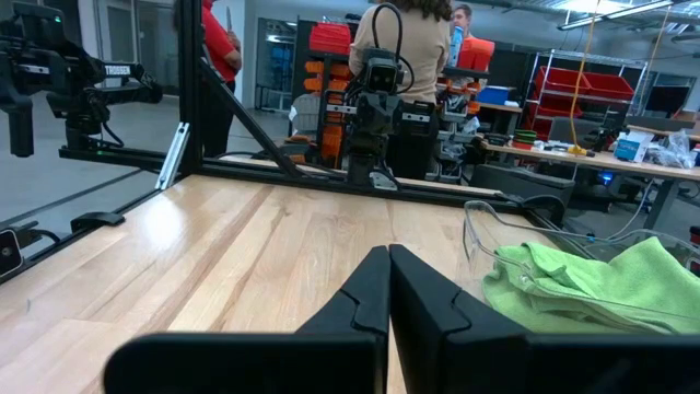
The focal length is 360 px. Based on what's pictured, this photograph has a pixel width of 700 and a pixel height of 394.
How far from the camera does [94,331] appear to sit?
1.026 feet

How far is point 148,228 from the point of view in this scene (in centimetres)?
50.8

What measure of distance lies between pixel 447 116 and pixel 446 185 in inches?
63.23

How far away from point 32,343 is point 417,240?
0.479 meters

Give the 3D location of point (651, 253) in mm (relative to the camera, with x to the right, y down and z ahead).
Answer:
(342, 61, 399)

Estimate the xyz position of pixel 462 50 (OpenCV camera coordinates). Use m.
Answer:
(0.733, -0.986, 2.331)

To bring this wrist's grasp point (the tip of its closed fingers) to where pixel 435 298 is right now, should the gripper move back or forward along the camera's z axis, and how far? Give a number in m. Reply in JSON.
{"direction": "back", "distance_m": 0.039}

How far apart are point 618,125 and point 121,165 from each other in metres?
3.530

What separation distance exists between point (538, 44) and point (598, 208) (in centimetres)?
295.9

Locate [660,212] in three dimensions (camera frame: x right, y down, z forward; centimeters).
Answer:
(243.8, 10.3, 276.2)

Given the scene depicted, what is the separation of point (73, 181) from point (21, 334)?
10.673 feet

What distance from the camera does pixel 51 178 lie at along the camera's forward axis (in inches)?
111.11

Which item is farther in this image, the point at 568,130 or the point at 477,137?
the point at 568,130

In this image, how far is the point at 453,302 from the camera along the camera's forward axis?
0.069 meters

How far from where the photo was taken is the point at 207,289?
0.390 m

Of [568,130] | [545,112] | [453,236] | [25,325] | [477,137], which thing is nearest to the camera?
[25,325]

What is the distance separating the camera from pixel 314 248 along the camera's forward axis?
51.5 centimetres

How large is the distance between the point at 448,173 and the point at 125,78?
2.130m

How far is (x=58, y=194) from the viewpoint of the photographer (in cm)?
257.5

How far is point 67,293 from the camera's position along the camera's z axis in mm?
354

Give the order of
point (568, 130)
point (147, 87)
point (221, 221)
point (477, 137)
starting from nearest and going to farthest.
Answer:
point (221, 221), point (147, 87), point (477, 137), point (568, 130)

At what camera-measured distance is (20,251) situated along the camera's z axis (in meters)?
0.375

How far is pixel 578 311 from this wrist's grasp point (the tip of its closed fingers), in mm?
292

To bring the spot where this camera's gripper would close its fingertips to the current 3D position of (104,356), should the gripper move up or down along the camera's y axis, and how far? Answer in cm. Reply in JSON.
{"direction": "down", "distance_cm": 11.1}

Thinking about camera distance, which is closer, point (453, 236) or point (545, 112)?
point (453, 236)

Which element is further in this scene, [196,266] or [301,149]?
[301,149]

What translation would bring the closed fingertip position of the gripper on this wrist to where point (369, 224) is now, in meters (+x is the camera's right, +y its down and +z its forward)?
(0.021, 0.026, 0.516)
